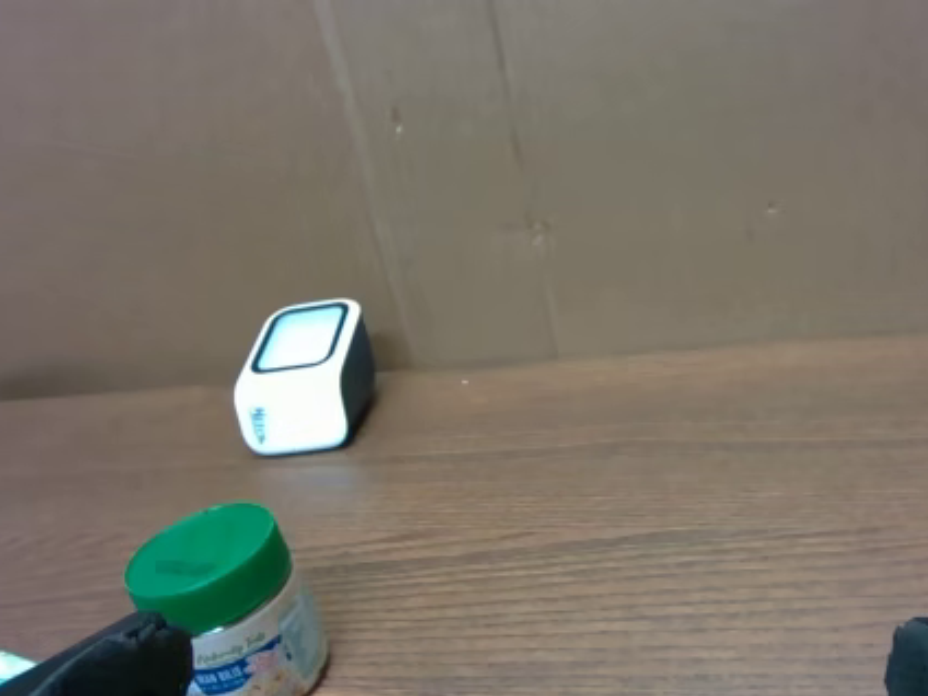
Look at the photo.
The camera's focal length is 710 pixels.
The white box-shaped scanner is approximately 10.8 centimetres in width.
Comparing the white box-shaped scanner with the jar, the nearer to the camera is the jar.
